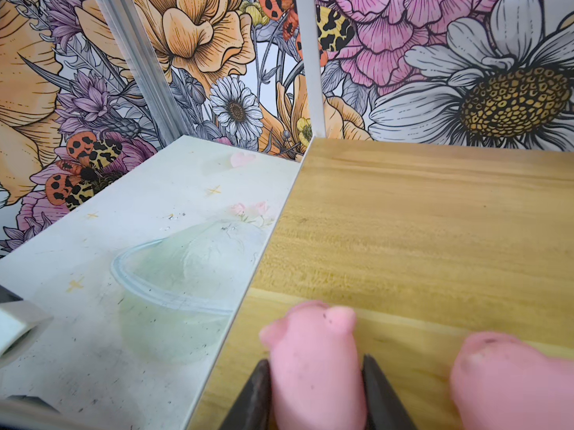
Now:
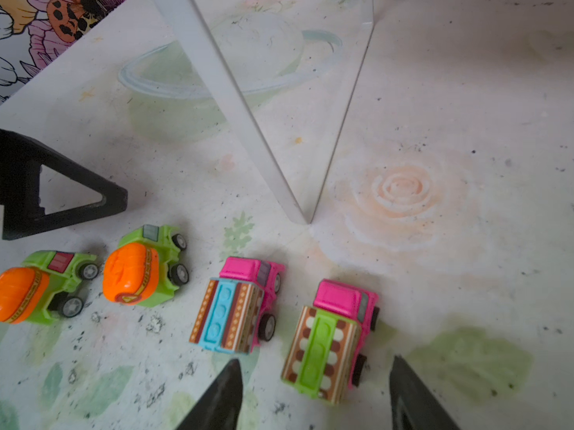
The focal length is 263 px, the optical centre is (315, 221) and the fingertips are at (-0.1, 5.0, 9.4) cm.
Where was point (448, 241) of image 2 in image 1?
out of view
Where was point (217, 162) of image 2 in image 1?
[203, 395]
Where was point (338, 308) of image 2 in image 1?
out of view
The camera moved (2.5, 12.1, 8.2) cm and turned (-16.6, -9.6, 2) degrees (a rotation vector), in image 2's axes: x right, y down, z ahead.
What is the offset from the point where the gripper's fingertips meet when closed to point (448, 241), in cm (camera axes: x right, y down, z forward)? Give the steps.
Match in image 1: out of view, so can't triangulate
Depth by eye ~ 14.4 cm
Right of the camera = (x - centre x) * depth / focal length = (448 - 315) * 14.4 / 263 = 7.3 cm
Down from the camera = (y - centre y) * depth / focal length = (241 - 221) * 14.4 / 263 = 1.1 cm
From the fingertips = (right, down, depth) - fingertips = (7.3, 1.1, 14.4) - (-0.1, 5.0, 9.4) = (7.4, -3.9, 5.0) cm
If I closed now, would that point be between the fingertips? no
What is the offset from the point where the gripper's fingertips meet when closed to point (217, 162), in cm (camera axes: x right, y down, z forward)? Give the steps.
Match in image 1: (203, 395)
Lens distortion: small, but non-square pixels can throw off triangulation
Depth by eye ~ 21.3 cm
Right of the camera ~ -8.0 cm
Down from the camera ~ -4.5 cm
From the fingertips = (right, down, depth) - fingertips = (-8.0, -4.5, 21.3) - (-0.1, 5.0, 9.4) = (-7.9, -9.5, 11.9) cm
If I closed now, would that point be between the fingertips? no
